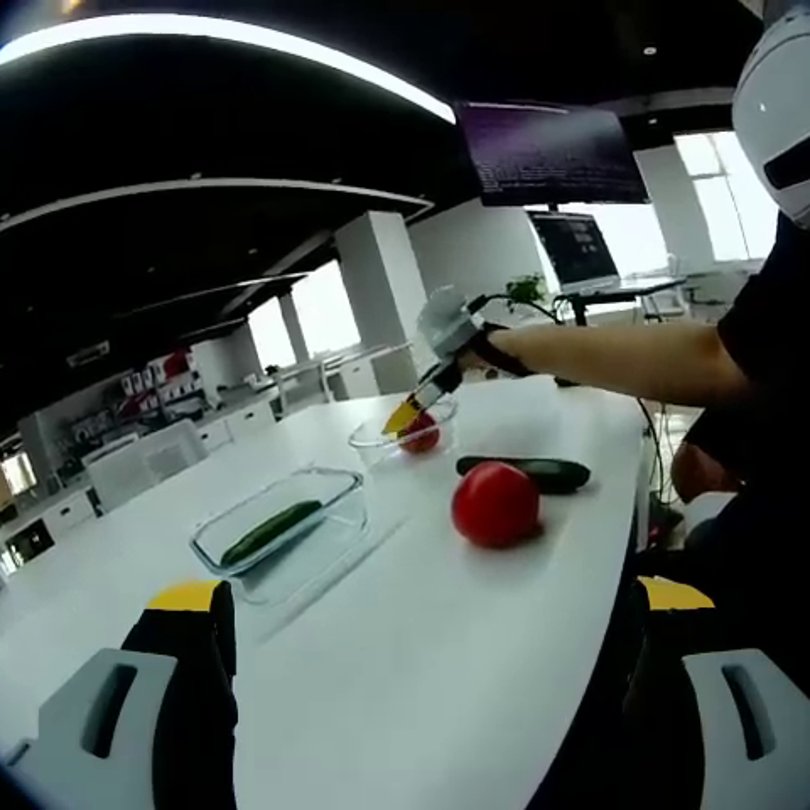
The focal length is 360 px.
Query: gripper aperture needed for the red tomato @ column 496, row 498?
Result: 7.2 cm
Query: Range to the container @ column 306, row 552?
Result: 35.5 cm
Query: Which object, the dark green cucumber @ column 557, row 476 or the red tomato @ column 496, row 498, has more distance to the camera?
Result: The dark green cucumber
Query: Could you tell me how far apart the container @ column 306, row 552 and the dark green cucumber @ column 557, row 476 really are?
Result: 27.7 cm
